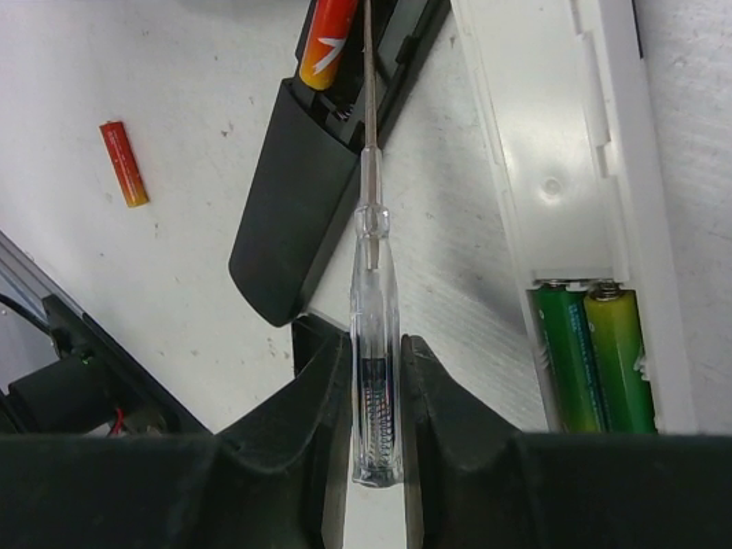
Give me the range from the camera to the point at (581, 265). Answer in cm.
10.9
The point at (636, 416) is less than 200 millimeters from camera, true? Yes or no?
yes
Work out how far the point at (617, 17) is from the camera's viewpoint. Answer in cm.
9.5
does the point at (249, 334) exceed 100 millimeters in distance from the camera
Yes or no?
yes
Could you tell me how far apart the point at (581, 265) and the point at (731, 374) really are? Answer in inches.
1.8
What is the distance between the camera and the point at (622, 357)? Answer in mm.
111
